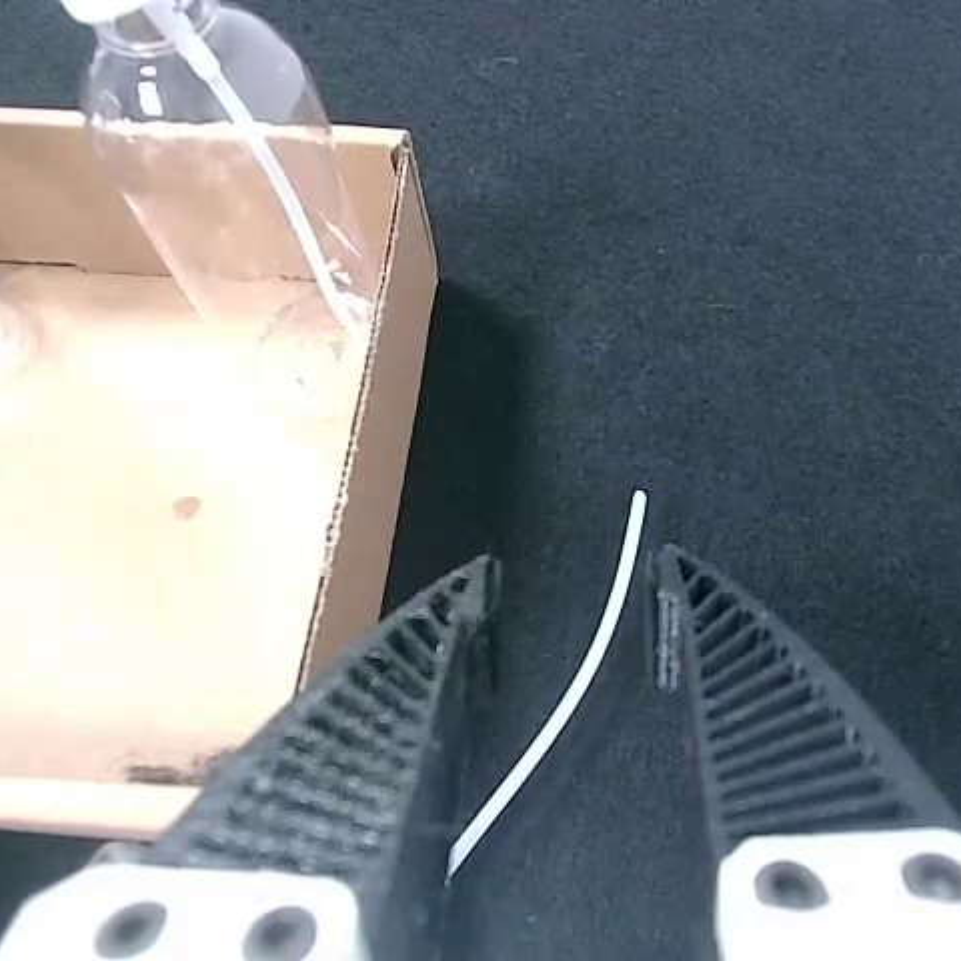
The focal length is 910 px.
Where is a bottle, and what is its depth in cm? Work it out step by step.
Pixel: (207, 121)
Edges: (125, 194), (328, 127)
Size in the image = sqrt((328 - 125)**2 + (194 - 127)**2) = 214 px
True size ~ 3.8 cm
Distance from the camera = focal length * true size / size in the image = 910 * 3.8 / 214 = 16.2 cm
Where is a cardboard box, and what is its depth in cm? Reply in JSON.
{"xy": [179, 535], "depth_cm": 21.9}
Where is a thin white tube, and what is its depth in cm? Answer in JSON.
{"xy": [557, 721], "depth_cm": 19.7}
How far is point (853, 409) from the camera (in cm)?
22.8
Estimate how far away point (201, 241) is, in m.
0.171
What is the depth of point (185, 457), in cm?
22.9
